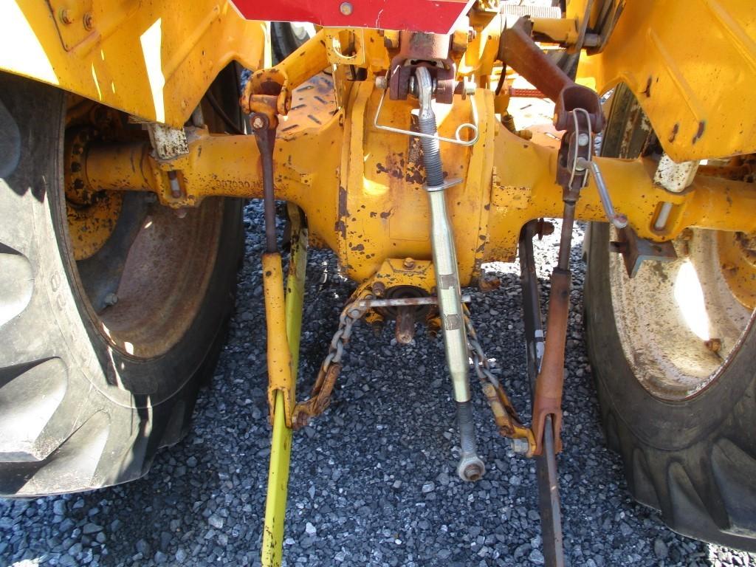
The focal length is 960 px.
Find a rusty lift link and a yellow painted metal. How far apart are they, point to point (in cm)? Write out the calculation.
Rusty lift link: pixel (571, 183), depth ≈ 141.2 cm
Yellow painted metal: pixel (277, 336), depth ≈ 155.9 cm
Offset across the image ≈ 50.3 cm
Depth offset = 155.9 − 141.2 = 14.7 cm
Total distance = √(offset across the image² + depth offset²) = √(50.3² + 14.7²) = 52.4 cm
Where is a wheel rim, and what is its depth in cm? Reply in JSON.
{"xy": [138, 262], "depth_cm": 179.8}
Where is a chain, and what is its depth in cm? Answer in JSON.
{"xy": [329, 365], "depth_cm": 157.7}
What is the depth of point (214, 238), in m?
1.900
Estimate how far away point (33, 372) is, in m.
1.325
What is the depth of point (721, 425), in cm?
143.2
